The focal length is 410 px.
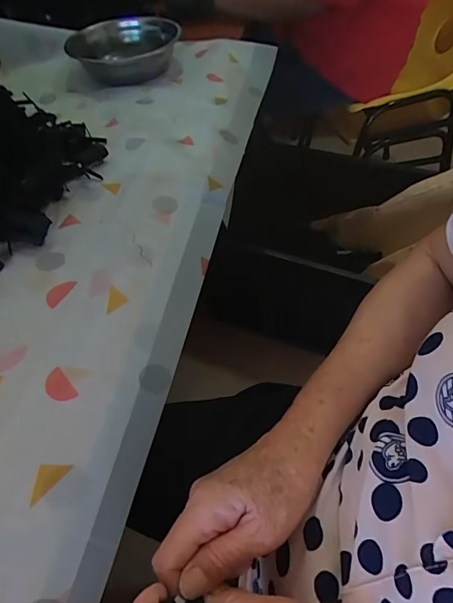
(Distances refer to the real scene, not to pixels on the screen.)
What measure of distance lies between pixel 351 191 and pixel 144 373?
0.984 m

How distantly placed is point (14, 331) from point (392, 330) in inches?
13.73

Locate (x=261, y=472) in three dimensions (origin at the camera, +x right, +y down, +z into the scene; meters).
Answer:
(0.022, 0.107, 0.257)

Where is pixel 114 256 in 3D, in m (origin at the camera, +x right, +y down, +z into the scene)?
(-0.124, -0.050, 0.456)

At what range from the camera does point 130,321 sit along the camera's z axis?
1.323 ft

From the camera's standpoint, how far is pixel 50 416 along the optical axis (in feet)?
1.125

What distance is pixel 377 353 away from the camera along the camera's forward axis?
1.038 feet

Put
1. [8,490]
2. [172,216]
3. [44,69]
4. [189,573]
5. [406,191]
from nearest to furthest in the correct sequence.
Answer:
[189,573]
[8,490]
[172,216]
[44,69]
[406,191]

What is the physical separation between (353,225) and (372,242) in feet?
0.222

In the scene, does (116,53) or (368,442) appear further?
(116,53)

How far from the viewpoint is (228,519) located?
0.248 metres

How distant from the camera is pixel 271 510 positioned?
0.243 m

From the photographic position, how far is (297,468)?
0.259 metres

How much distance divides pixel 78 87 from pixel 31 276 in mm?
506

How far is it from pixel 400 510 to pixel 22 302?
385 millimetres

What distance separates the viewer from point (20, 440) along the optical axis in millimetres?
332

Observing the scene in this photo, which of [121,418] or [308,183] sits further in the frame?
[308,183]

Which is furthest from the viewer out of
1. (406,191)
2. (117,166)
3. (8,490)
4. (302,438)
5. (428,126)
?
(428,126)

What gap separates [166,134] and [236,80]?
0.230 metres

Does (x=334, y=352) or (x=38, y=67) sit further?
(x=38, y=67)

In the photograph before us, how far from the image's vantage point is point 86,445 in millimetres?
325

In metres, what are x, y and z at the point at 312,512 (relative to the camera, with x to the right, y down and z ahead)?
(0.056, 0.137, 0.266)

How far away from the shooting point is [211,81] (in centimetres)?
70.4
